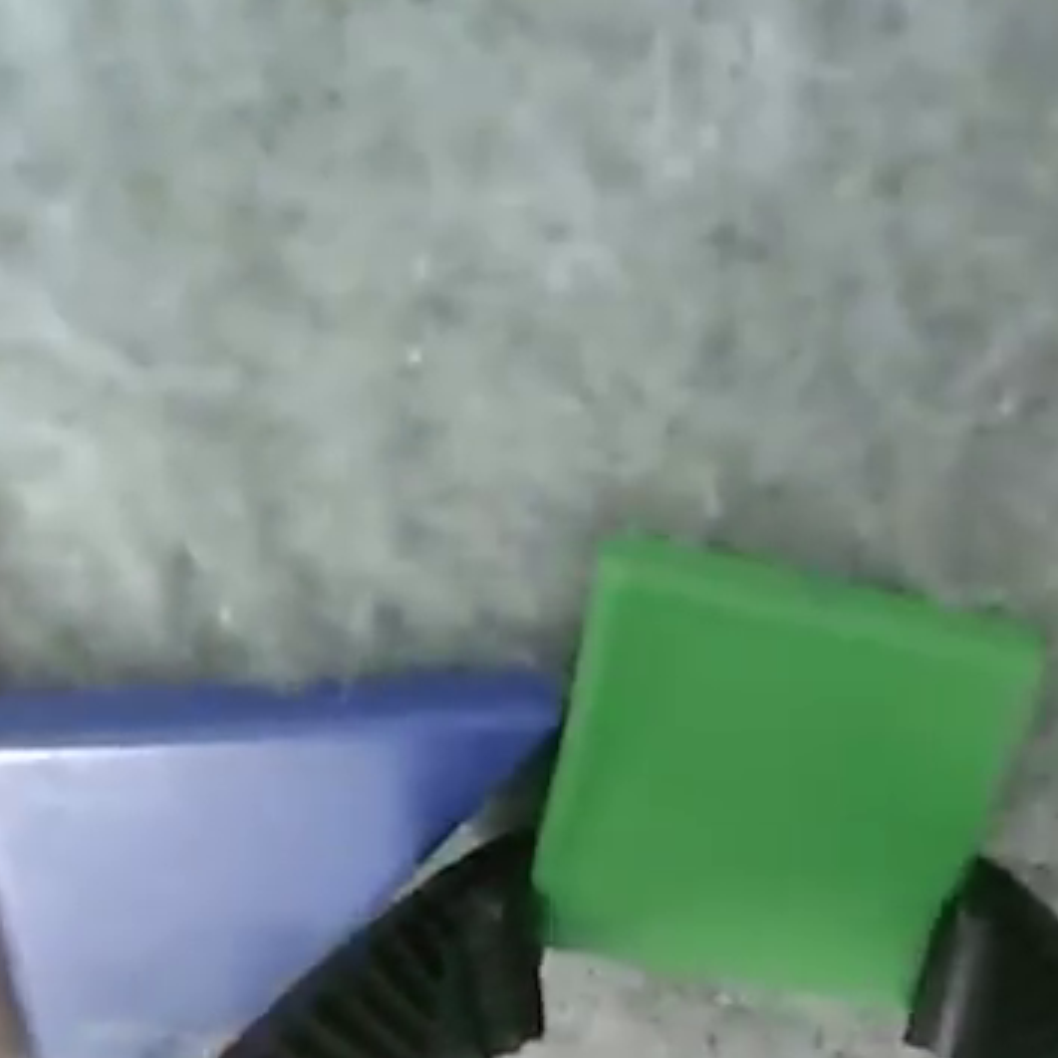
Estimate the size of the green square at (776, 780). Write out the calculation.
True size ≈ 3.4 cm
Edge pixels: (565, 734), (985, 827)
Size in pixels = √((985 − 565)² + (827 − 734)²) = 430 px
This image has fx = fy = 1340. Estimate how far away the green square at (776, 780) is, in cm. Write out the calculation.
Depth = focal length × true size ÷ size in pixels = 1340 × 3.4 ÷ 430 = 10.6 cm
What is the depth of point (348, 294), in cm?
10.1
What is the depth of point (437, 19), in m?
0.094
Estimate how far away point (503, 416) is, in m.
0.104
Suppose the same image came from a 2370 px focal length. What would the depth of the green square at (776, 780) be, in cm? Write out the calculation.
Depth = focal length × true size ÷ size in pixels = 2370 × 3.4 ÷ 430 = 18.7 cm
